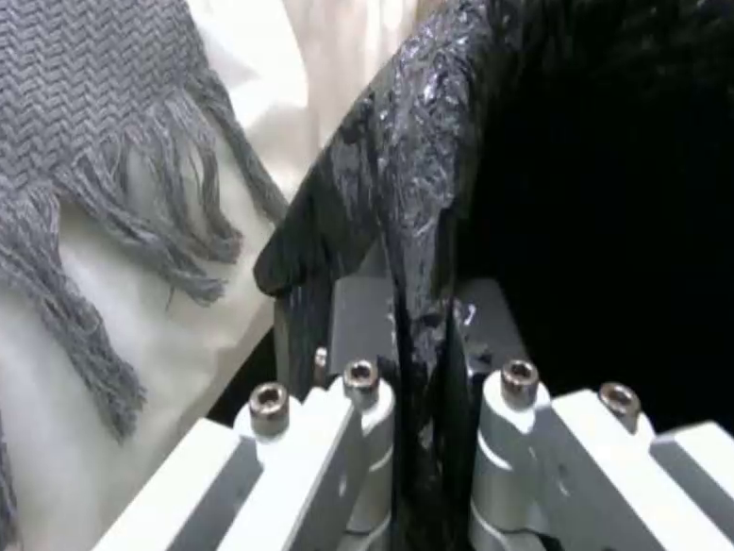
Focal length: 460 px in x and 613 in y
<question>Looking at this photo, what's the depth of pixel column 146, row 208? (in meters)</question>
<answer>I'd say 0.253 m.</answer>
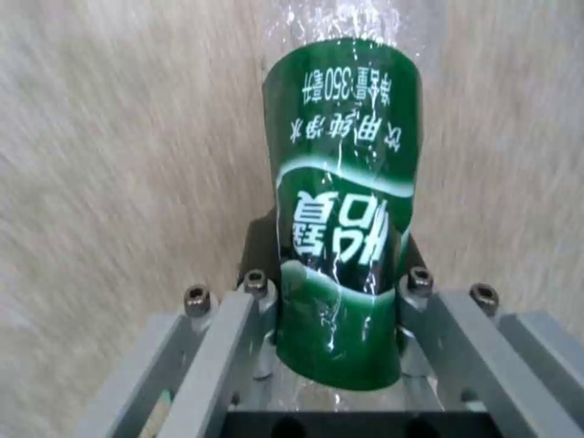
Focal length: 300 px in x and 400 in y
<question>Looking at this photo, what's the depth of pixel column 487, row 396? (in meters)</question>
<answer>I'd say 0.062 m.</answer>
